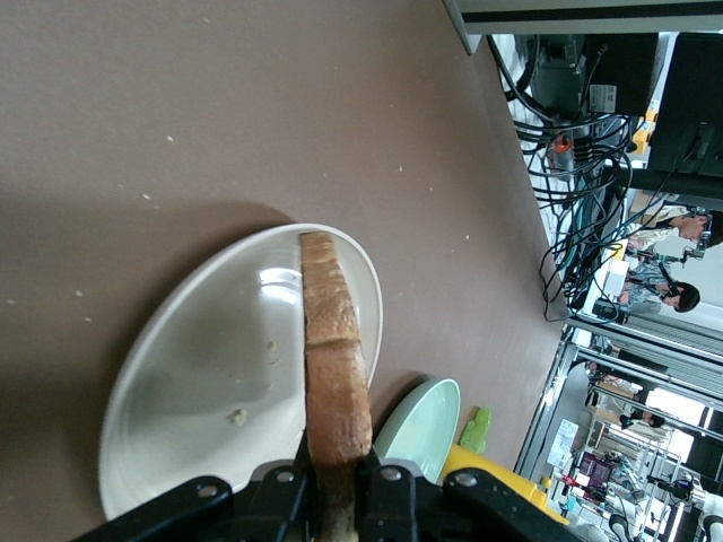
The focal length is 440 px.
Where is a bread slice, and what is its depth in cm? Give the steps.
Pixel: (334, 373)
Endpoints: (306, 387), (367, 385)
Apparent size = sqrt((367 - 306)^2 + (387 - 385)^2) = 61 px
Real size ≈ 1.7 cm
Distance = focal length * real size / apparent size = 440 * 1.7 / 61 = 12.3 cm
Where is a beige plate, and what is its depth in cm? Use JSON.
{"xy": [203, 395], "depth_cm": 22.7}
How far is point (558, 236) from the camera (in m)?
0.877
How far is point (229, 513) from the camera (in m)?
0.108
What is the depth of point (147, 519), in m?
0.098
